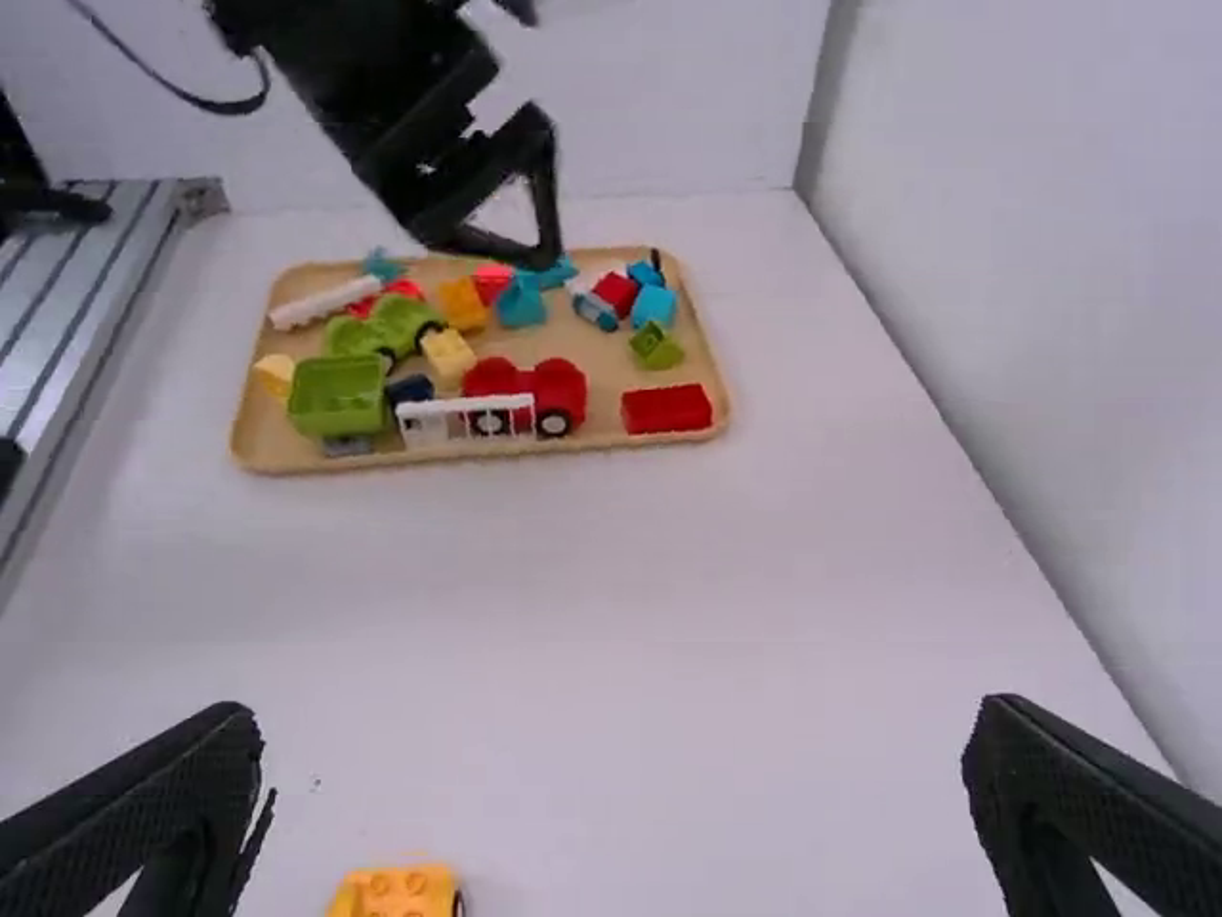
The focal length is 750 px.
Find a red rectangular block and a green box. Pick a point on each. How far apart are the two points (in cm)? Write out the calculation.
Red rectangular block: pixel (680, 409), depth ≈ 56.9 cm
Green box: pixel (337, 400), depth ≈ 55.3 cm
Gap across the image ≈ 25.5 cm
Depth gap = 56.9 - 55.3 = 1.6 cm
Total distance = √(gap across the image² + depth gap²) = √(25.5² + 1.6²) = 25.6 cm
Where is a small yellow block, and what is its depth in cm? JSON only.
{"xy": [464, 310], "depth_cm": 64.2}
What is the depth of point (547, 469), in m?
0.555
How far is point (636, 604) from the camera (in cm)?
47.9
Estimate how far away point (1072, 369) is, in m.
0.504
